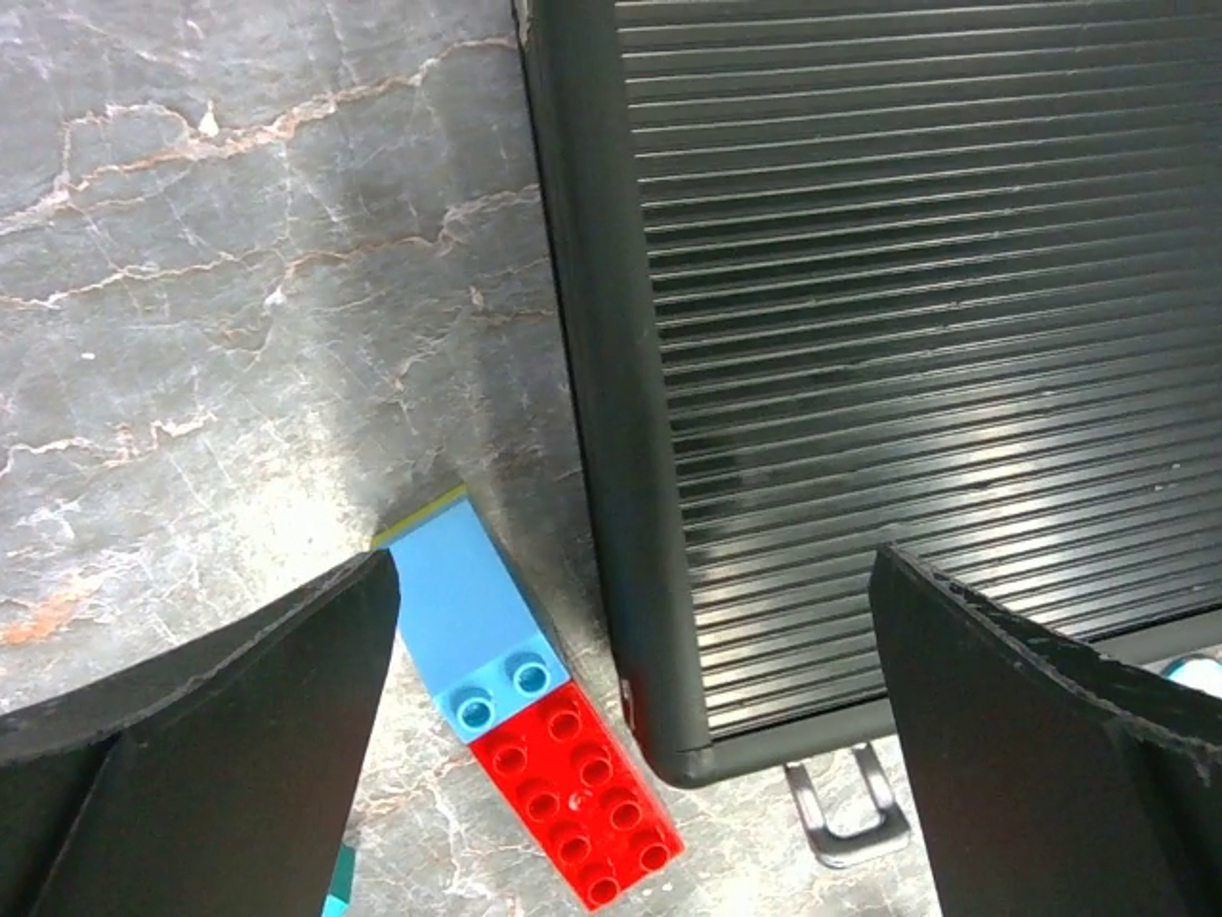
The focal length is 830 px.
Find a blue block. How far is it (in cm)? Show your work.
Location: (480, 650)
Endpoints: (409, 526), (515, 711)
Size in pixels = √((515 - 409)² + (711 - 526)²) = 213 px
Actual size ≈ 5.7 cm
Distance = focal length × actual size / size in pixels = 830 × 5.7 / 213 = 22.2 cm
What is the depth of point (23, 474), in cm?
21.5
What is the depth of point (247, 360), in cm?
22.3
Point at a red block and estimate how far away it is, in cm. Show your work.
Location: (560, 768)
Endpoints: (530, 830), (629, 760)
Size in pixels = √((629 - 530)² + (830 - 760)²) = 121 px
Actual size ≈ 3.2 cm
Distance = focal length × actual size / size in pixels = 830 × 3.2 / 121 = 22.0 cm
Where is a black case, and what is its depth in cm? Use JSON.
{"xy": [997, 256], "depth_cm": 19.9}
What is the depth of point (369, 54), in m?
0.215
